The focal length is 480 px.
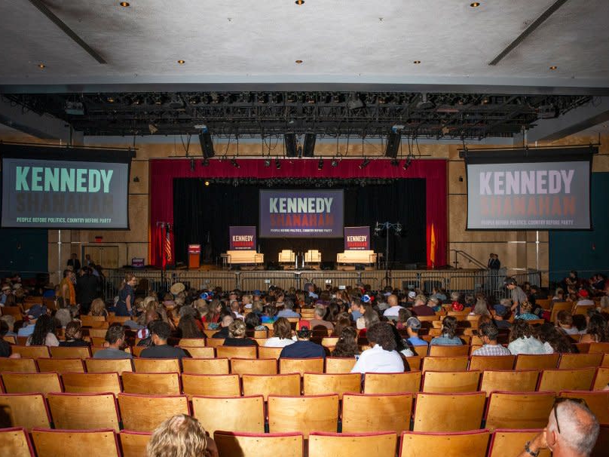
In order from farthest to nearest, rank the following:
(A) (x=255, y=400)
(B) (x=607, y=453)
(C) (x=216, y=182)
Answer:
1. (C) (x=216, y=182)
2. (A) (x=255, y=400)
3. (B) (x=607, y=453)

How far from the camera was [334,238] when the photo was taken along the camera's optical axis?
2132 centimetres

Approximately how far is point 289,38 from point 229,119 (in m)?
6.76

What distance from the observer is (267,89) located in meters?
10.2

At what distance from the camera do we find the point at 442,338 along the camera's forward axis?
19.7ft

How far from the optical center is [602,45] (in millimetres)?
8061

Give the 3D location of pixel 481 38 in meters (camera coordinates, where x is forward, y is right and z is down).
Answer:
(7.76, 2.86, -3.05)

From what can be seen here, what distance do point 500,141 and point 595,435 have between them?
17422 millimetres

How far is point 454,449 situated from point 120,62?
870 centimetres

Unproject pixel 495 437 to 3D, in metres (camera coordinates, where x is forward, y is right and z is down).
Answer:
(2.76, 1.09, 1.20)

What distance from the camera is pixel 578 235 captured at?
17.4 meters

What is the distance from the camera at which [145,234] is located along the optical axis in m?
18.1

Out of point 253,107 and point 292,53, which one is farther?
point 253,107

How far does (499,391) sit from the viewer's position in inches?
151

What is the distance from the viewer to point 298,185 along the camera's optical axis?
21091 millimetres

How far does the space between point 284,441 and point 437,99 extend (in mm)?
11601

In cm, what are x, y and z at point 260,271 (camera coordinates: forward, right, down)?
(1704, -155, 152)

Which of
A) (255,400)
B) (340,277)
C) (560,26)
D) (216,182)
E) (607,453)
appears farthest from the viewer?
(216,182)

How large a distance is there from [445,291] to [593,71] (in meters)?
6.08

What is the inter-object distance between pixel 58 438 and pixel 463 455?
2348mm

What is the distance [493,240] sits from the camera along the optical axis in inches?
724

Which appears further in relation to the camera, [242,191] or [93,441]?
[242,191]

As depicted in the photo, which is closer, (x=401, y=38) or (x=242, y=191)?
(x=401, y=38)
